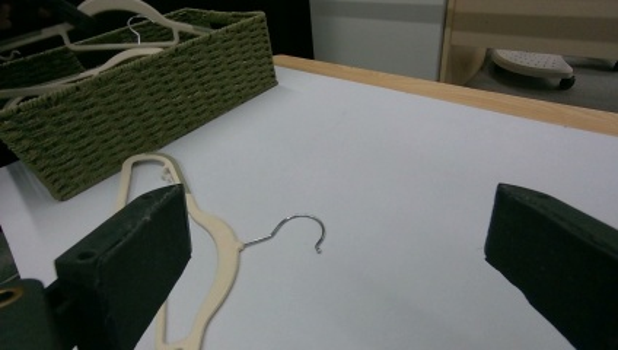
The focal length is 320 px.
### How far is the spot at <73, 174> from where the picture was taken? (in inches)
I'd say 15.0 in.

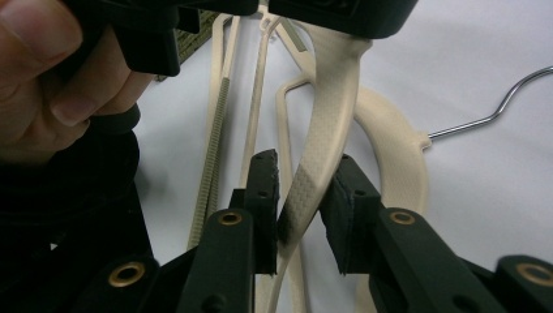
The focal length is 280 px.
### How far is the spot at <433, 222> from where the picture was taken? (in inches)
I'd say 4.5 in.

